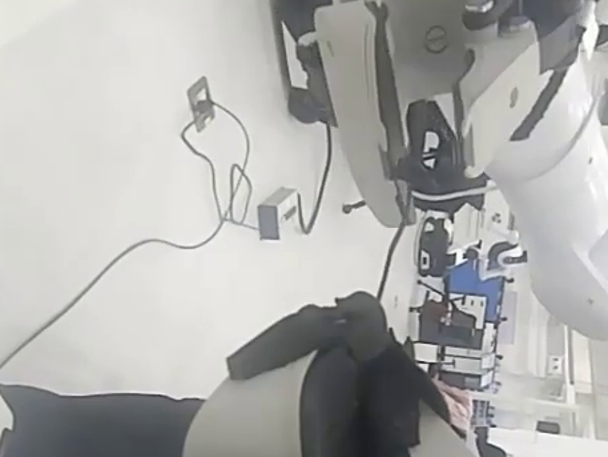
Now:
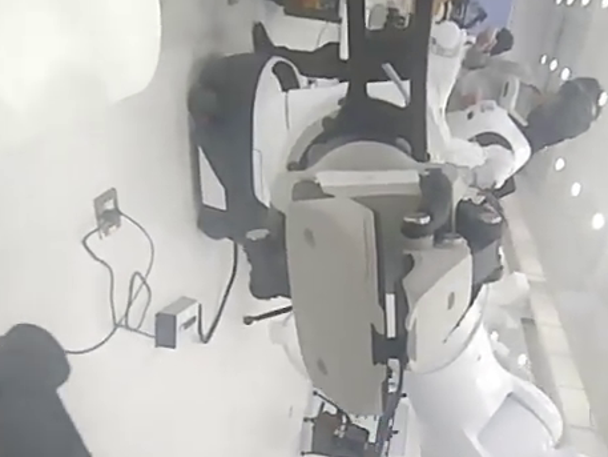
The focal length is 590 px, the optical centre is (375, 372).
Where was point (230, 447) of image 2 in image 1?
hidden
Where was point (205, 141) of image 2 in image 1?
[287, 14]
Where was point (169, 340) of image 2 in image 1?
[272, 232]
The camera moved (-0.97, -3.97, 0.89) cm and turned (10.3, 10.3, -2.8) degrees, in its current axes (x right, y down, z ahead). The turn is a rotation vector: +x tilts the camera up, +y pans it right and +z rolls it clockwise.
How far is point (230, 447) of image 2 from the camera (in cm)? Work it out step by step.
Same point in image 1: hidden, so can't triangulate
Depth by eye ≈ 337.7 cm
